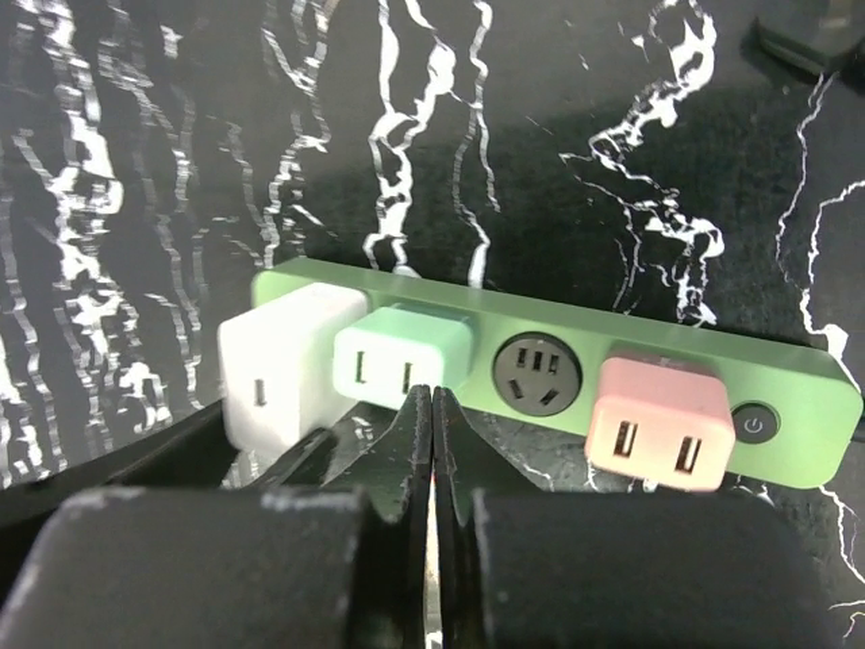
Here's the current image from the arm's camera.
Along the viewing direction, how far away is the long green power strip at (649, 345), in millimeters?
195 mm.
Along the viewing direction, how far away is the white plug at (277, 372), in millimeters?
185 mm.
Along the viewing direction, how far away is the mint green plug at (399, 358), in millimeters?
181 mm.
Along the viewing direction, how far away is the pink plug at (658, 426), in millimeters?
157 mm.
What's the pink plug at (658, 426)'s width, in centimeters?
4.0 cm.
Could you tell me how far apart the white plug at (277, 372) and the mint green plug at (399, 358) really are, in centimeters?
4.4 cm.
